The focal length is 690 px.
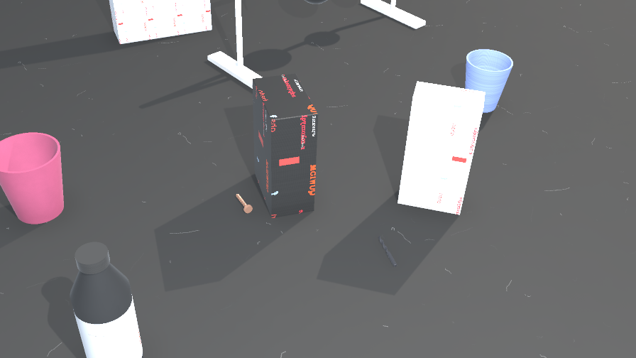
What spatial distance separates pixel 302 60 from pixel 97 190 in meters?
0.491

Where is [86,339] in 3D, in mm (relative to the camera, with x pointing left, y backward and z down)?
(231, -684, 160)

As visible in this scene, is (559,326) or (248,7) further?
(248,7)

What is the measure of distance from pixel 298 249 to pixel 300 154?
0.124 metres

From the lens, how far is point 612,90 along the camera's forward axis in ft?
4.096

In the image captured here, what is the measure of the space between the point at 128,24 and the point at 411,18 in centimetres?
57.0

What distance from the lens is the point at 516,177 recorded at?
1034 mm

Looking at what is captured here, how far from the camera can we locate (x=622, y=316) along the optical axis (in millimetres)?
828

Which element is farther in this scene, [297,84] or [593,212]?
[593,212]

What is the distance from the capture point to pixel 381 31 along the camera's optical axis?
1399mm

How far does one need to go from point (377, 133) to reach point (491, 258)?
1.011 ft

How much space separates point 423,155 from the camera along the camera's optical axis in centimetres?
91.7

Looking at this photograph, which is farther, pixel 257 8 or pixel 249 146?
pixel 257 8

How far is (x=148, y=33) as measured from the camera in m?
1.326

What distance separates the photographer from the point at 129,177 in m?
1.001

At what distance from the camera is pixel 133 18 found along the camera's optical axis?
1.295 meters

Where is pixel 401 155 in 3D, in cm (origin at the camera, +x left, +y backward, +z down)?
(-13.0, -106.9, -3.7)
